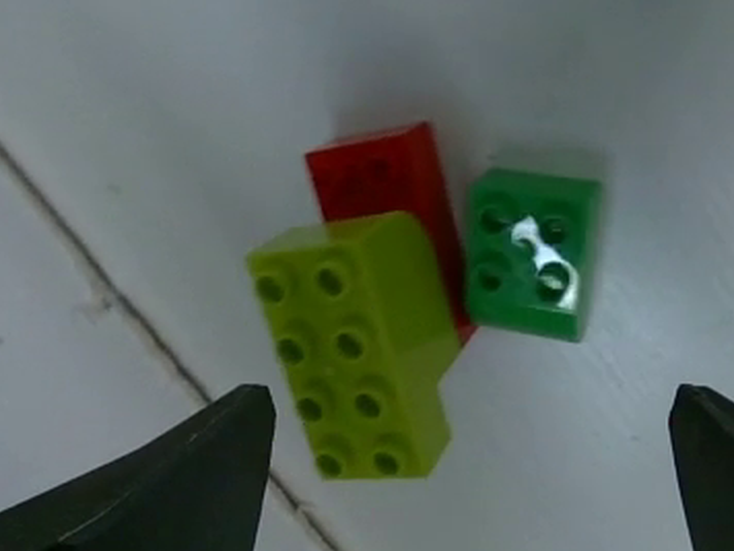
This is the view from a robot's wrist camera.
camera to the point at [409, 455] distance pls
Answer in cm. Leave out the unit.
19.9
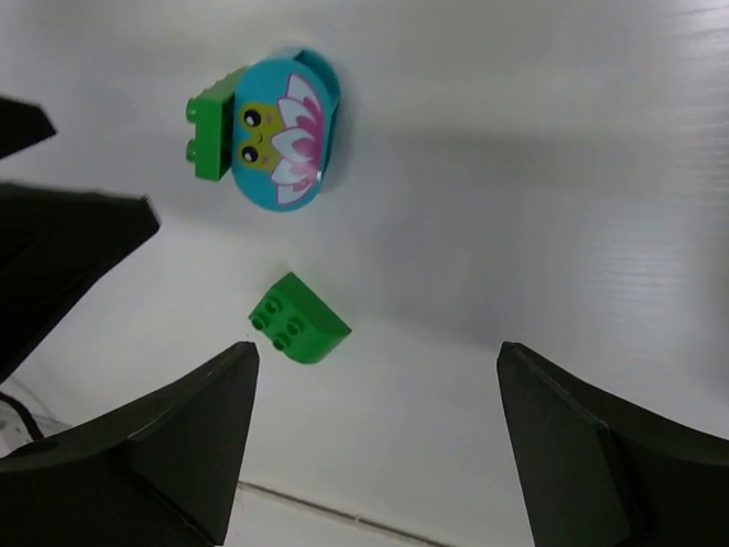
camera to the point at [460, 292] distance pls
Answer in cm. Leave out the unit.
23.6
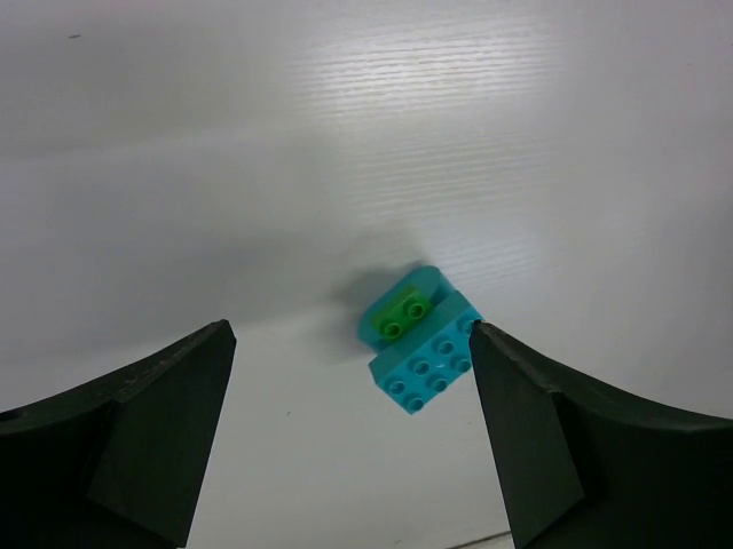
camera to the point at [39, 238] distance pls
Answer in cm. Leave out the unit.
22.8
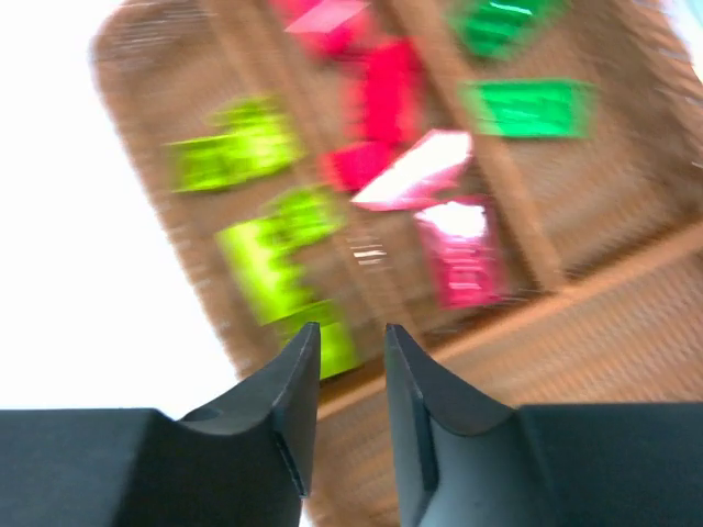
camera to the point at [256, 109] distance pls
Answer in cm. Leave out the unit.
28.8
